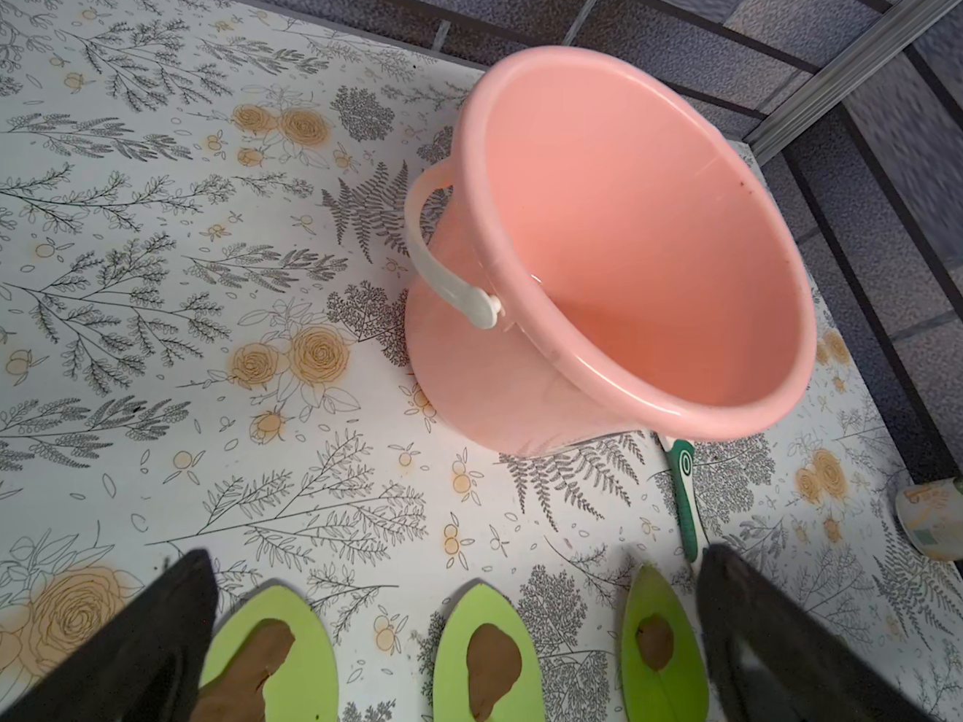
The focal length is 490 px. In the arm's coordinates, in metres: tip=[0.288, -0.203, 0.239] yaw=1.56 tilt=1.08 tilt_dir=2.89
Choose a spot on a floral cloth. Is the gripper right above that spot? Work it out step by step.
Floral cloth: at (76, 363)
Spot straight below the gripper: (288, 601)
Gap right in the picture: about -0.135 m
Gap up in the picture: about 0.109 m
Picture right, in the arm's axes = (cos(yaw), sin(yaw)) = (cos(1.56), sin(1.56)) = (0.011, 1.000)
Picture up, in the arm's axes = (-sin(yaw), cos(yaw)) = (-1.000, 0.011)
Move = gap right * picture right + gap up * picture up = -0.135 * (0.011, 1.000) + 0.109 * (-1.000, 0.011) = (-0.110, -0.134) m
Goal = tip + move = (0.288, -0.203) + (-0.110, -0.134) = (0.178, -0.337) m
Distance to move = sqrt((-0.110)^2 + (-0.134)^2) = 0.173 m
Lined up (within 0.02 m)? 0.173 >= 0.02, so no
